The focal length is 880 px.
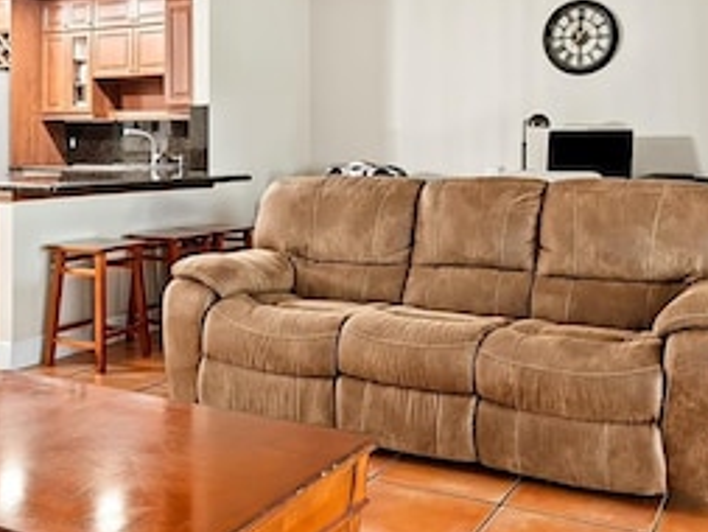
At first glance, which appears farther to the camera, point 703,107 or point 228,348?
point 703,107

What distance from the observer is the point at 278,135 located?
6565 mm

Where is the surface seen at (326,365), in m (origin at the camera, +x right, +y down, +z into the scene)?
(-0.10, 0.36, 3.37)

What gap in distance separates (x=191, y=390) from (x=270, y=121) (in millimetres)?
3174

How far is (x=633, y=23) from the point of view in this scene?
566 cm

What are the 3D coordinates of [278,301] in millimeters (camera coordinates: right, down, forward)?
(-320, 135, 3835)

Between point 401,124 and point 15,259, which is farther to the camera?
point 401,124

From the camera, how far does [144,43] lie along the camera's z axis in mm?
7274

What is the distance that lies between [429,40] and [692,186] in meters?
3.36

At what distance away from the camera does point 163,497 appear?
1.77m

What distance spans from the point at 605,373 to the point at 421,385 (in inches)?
26.1

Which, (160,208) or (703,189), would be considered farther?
(160,208)

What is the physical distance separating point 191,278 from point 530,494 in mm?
1612

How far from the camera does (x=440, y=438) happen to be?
3.19 metres

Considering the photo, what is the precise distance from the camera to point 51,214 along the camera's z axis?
15.5ft

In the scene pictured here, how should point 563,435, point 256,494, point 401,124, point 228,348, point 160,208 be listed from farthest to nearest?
point 401,124 > point 160,208 > point 228,348 > point 563,435 > point 256,494

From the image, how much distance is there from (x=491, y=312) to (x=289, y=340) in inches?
33.7

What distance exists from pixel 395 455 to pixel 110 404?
1354 millimetres

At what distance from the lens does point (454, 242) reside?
3800 mm

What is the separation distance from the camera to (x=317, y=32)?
6.88 m

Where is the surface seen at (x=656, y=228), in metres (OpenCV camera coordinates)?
(1.19, -0.16, 3.41)

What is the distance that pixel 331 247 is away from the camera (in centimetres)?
404

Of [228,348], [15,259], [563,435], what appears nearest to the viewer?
[563,435]
